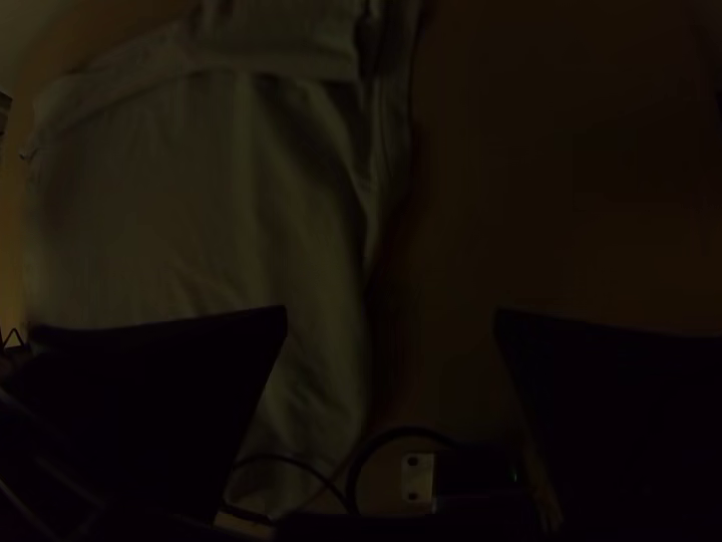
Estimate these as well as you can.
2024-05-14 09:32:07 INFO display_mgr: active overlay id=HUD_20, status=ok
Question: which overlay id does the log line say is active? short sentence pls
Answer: The active overlay id is HUD_20.

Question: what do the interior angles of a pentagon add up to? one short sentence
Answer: The interior angles of a pentagon add up to 540 degrees.

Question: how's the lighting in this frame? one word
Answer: Dark

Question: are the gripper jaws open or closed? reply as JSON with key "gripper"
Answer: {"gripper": "open"}

Question: Find which of the shirt at (194,200) and the spot at pixel (367,233) lies farther from the camera.
Answer: the shirt at (194,200)

Question: How far is the spot at pixel (445,172) from me, looking through this camera?
Answer: 22.1 cm

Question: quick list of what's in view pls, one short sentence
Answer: A pale piece of cloth on a brownish surface, two dark gripper fingers, some black cable and a small light-coloured plate with two holes.

Question: How much distance separates the camera from the spot at pixel (508,383)?
Answer: 22.1 cm

